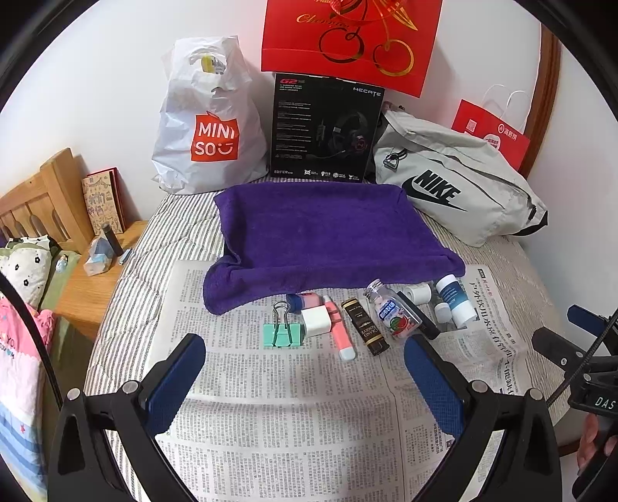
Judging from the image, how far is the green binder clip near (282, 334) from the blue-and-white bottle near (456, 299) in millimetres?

Approx. 242 millimeters.

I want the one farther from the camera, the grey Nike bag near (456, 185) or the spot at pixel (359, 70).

The grey Nike bag near (456, 185).

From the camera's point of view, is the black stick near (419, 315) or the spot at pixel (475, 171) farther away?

The spot at pixel (475, 171).

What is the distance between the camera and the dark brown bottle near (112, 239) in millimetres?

Approx. 489 millimeters.

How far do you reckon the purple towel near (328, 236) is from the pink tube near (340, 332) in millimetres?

Approx. 170 millimeters.

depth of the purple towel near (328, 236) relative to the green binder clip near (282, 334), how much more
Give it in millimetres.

Approx. 124 millimeters.

